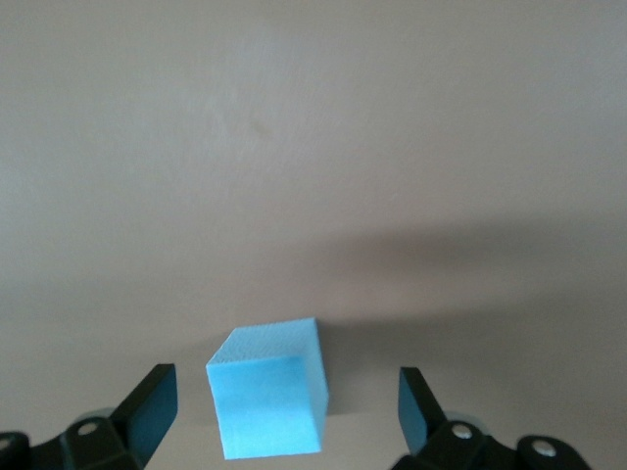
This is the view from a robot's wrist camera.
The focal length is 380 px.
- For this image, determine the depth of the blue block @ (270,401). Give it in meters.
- That's 0.212 m.
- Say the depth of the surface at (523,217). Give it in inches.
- 9.6 in from the camera.
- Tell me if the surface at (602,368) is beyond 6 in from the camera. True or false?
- True
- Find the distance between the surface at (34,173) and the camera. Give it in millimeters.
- 275 mm.
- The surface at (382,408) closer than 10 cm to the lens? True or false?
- False
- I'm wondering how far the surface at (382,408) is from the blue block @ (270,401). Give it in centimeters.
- roughly 10.1 cm
